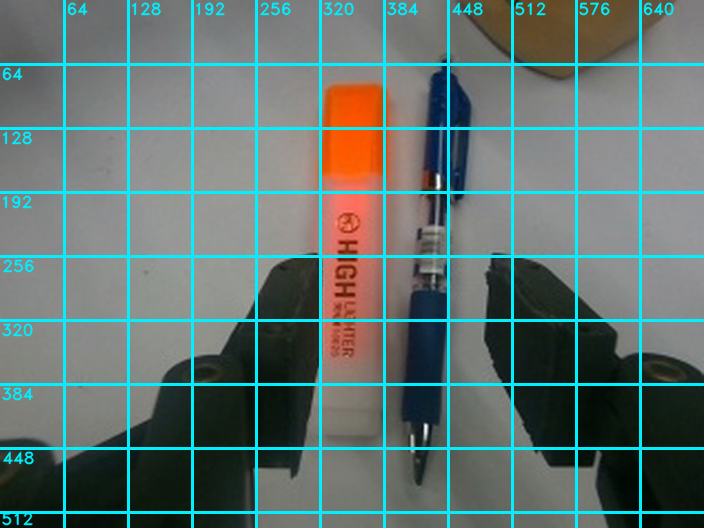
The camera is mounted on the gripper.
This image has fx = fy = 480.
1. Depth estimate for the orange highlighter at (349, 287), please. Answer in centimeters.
14.8 centimetres
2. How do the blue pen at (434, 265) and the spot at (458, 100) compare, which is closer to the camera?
The blue pen at (434, 265)
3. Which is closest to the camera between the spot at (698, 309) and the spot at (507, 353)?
The spot at (507, 353)
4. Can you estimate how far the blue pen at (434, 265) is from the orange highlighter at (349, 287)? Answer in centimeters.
2.7 centimetres
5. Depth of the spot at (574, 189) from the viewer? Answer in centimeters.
16.3 centimetres
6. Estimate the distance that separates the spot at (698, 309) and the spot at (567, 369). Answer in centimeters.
10.4 centimetres
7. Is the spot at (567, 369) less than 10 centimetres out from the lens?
Yes
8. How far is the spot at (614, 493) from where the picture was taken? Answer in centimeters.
6.3 centimetres
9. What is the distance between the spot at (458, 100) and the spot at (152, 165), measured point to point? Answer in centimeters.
11.8 centimetres
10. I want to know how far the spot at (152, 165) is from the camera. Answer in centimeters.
18.7 centimetres
